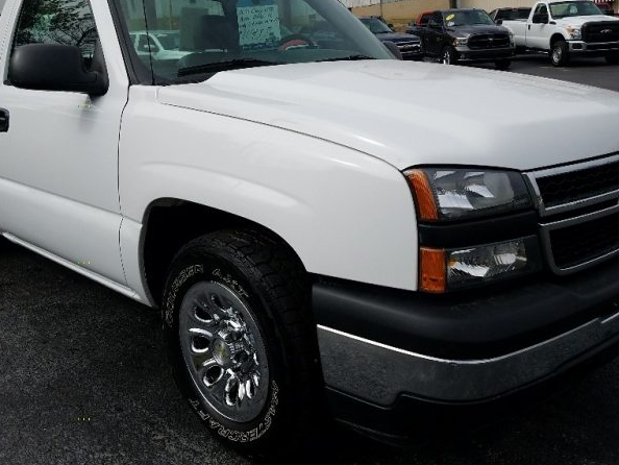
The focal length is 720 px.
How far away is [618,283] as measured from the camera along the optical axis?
2.34 meters

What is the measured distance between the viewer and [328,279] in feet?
7.15

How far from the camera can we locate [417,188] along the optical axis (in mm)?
2023

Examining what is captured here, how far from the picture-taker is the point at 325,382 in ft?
7.29

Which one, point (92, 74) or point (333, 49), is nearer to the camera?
point (92, 74)

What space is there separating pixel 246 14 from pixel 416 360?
6.61 ft

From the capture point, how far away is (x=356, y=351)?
6.89ft

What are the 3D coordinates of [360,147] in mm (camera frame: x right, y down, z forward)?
(148, -250, 2110)

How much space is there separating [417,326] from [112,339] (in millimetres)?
2212

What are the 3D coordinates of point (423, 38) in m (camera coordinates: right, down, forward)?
(3.65, -6.22, 22.96)

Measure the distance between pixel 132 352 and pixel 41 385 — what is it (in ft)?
1.57

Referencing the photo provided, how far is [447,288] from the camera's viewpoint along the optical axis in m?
2.04

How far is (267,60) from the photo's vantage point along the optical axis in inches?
125

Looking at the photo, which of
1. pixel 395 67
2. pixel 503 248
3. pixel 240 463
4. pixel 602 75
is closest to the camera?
pixel 503 248

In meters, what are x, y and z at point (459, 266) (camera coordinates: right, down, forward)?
(0.42, 0.10, 2.05)

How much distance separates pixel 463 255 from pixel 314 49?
1705 mm

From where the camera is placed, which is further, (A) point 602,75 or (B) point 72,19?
(A) point 602,75

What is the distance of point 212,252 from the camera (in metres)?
2.47

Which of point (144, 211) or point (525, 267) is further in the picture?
point (144, 211)

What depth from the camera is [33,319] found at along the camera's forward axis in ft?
13.1

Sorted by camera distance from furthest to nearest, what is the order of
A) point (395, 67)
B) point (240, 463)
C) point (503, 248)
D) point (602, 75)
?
point (602, 75)
point (395, 67)
point (240, 463)
point (503, 248)

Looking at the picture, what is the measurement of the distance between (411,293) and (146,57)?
1589 millimetres

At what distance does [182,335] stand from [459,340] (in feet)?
4.01
